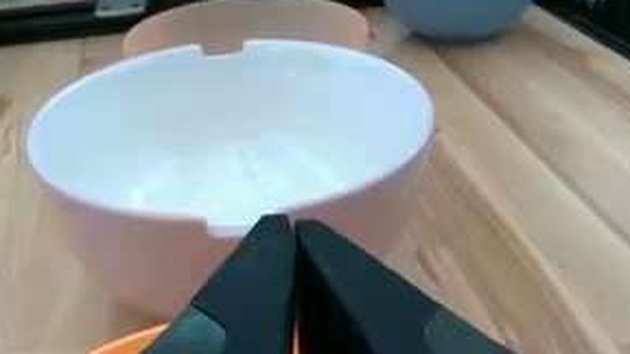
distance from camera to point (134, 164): 0.37 meters
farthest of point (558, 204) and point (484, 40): point (484, 40)
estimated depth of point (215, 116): 0.40 meters
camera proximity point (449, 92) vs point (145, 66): point (145, 66)
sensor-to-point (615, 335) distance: 0.33 meters
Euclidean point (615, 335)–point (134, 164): 0.24 meters
